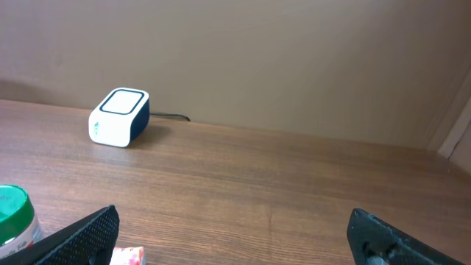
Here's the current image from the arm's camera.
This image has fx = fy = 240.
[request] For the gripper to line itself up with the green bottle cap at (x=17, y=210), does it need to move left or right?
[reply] Left.
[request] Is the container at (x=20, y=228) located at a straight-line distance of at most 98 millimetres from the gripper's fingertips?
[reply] Nope.
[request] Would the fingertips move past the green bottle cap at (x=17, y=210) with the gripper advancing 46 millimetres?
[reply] Nope.
